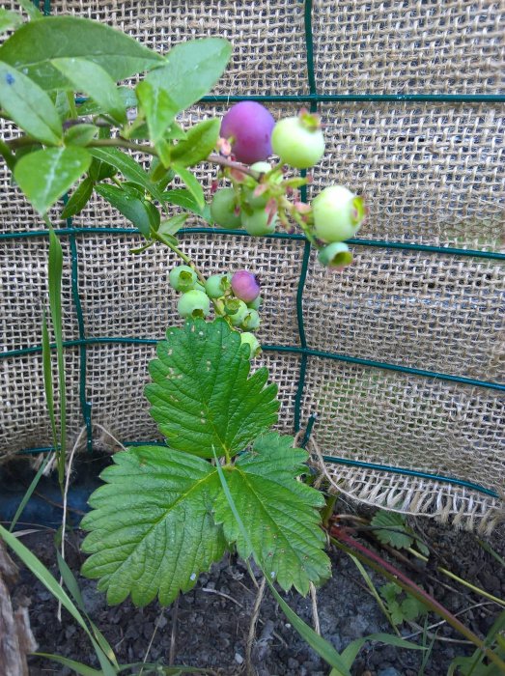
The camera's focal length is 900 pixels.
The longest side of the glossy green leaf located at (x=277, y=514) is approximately 6.0 centimetres.
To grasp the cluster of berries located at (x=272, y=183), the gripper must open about 3.2 centimetres.
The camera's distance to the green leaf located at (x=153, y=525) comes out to 33.4 centimetres.
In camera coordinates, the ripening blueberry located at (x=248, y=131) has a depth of 23.6 centimetres.
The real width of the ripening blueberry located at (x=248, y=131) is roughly 1.4 centimetres.
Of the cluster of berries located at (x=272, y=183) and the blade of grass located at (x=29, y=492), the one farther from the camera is the blade of grass.
